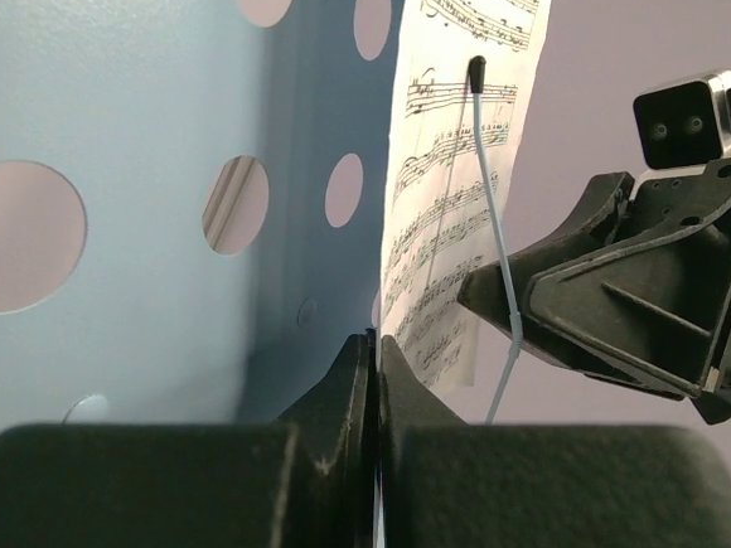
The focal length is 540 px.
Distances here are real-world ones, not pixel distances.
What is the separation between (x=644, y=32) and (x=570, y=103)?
91 millimetres

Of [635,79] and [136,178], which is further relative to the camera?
[635,79]

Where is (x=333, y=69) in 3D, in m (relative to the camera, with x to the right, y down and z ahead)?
(-0.007, -0.045, 0.120)

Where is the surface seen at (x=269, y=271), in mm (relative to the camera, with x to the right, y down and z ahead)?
(-21, -1, 120)

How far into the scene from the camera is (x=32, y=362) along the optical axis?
7.6 cm

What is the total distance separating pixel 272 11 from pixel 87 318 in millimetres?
62

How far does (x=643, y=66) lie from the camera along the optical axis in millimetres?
515

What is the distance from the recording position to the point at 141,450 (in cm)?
3.4

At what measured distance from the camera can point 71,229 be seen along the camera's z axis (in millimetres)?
75

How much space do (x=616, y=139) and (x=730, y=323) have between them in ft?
1.293

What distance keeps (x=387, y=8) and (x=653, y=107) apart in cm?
19.7

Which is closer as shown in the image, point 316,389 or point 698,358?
point 316,389

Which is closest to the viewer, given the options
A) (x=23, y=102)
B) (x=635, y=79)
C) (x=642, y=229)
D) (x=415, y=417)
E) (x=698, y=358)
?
(x=23, y=102)

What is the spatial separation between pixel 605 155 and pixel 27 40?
1.878ft

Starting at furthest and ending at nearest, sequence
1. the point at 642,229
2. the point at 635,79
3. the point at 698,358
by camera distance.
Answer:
the point at 635,79, the point at 642,229, the point at 698,358

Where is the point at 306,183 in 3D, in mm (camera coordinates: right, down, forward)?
(-13, -21, 124)

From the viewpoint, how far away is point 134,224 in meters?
0.084

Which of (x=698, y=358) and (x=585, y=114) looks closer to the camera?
(x=698, y=358)

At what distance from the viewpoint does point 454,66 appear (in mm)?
175

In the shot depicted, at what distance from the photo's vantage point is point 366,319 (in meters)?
0.173

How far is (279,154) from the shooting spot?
0.366 feet

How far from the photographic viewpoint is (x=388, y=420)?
86 millimetres
